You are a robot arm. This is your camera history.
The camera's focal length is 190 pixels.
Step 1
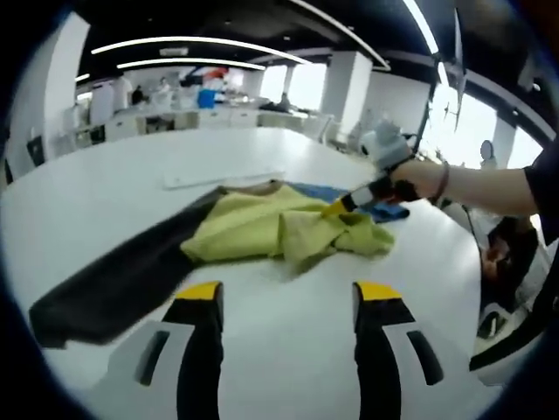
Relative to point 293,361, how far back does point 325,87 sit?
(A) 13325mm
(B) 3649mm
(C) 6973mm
B
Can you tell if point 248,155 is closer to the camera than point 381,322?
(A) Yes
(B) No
B
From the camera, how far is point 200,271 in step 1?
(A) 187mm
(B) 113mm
A
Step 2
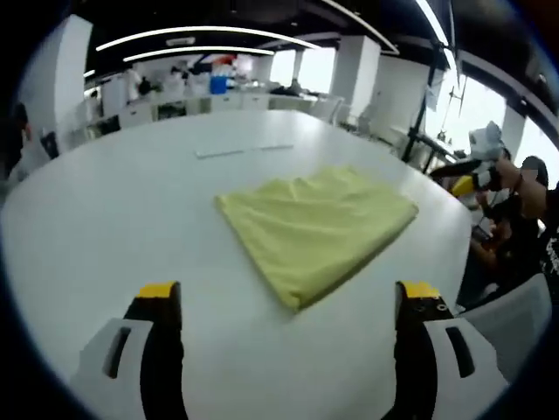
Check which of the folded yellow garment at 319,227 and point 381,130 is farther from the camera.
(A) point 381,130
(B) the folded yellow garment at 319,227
A
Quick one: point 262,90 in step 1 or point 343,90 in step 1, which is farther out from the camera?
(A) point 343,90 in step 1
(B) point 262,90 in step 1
B
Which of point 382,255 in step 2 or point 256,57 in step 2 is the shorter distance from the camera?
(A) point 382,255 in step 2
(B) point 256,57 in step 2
A
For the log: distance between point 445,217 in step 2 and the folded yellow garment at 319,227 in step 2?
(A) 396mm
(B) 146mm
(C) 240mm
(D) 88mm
A
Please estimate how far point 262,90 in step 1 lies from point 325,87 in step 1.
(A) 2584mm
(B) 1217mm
A
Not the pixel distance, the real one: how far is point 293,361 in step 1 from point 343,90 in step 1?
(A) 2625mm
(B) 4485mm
B
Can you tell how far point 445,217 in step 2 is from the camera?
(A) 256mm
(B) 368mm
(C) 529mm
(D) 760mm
B
